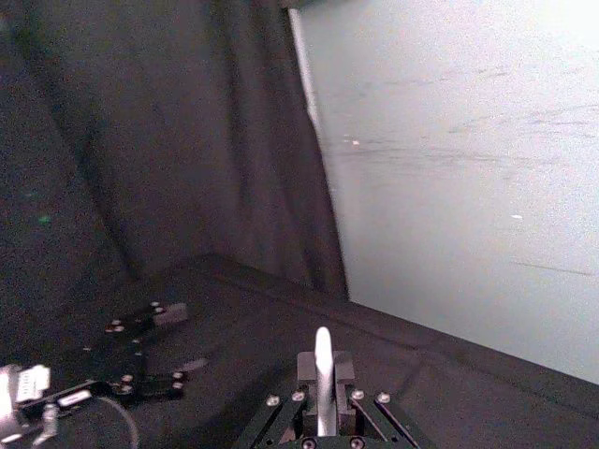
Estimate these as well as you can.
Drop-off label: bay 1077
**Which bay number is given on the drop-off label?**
Bay 1077

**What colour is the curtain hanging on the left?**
The curtain is a very dark grey or black.

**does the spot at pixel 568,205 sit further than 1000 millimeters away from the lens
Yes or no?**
No

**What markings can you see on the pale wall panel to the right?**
Dark scuffs and scratches

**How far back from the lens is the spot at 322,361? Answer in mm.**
Around 142 millimeters.

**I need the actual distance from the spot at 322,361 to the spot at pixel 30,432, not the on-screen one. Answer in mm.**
Best guess: 318 millimeters.

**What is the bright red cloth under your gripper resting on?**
The cloth isn't red; it's black.

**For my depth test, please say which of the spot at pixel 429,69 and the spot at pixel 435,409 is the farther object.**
The farther one is the spot at pixel 429,69.

